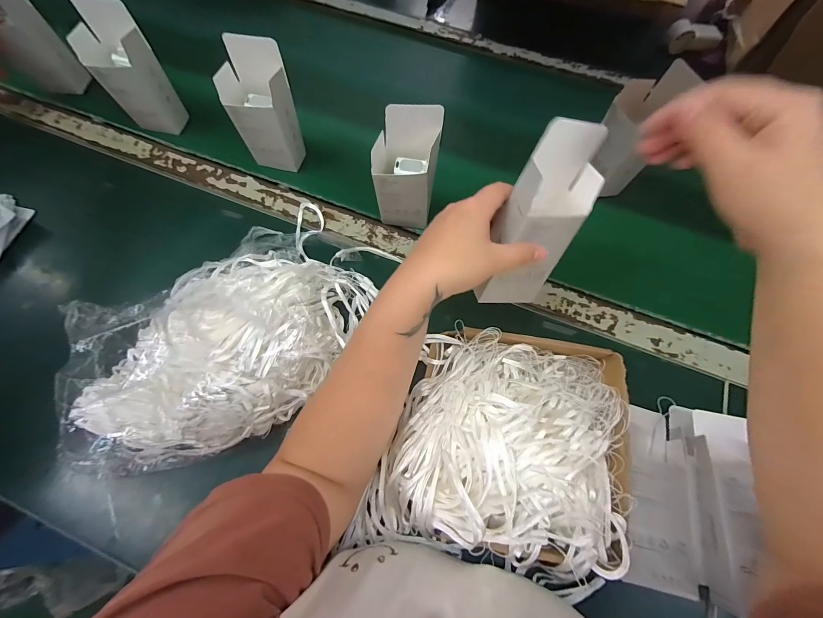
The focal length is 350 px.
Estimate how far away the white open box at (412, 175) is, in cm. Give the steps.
Edge pixels: (412, 105), (393, 225)
Real size ≈ 14.3 cm
Apparent size = √((412 − 393)² + (225 − 105)²) = 121 px
Depth = focal length × real size ÷ apparent size = 350 × 14.3 ÷ 121 = 41.4 cm
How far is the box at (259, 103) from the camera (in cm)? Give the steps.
Edge pixels: (238, 34), (276, 169)
Real size ≈ 17.8 cm
Apparent size = √((276 − 238)² + (169 − 34)²) = 140 px
Depth = focal length × real size ÷ apparent size = 350 × 17.8 ÷ 140 = 44.5 cm
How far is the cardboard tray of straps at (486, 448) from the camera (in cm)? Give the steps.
Edge pixels: (361, 499), (630, 563)
Real size ≈ 26.7 cm
Apparent size = √((630 − 361)² + (563 − 499)²) = 277 px
Depth = focal length × real size ÷ apparent size = 350 × 26.7 ÷ 277 = 33.7 cm
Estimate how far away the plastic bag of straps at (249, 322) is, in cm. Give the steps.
Edge pixels: (58, 409), (400, 260)
Real size ≈ 39.8 cm
Apparent size = √((400 − 58)² + (409 − 260)²) = 373 px
Depth = focal length × real size ÷ apparent size = 350 × 39.8 ÷ 373 = 37.3 cm
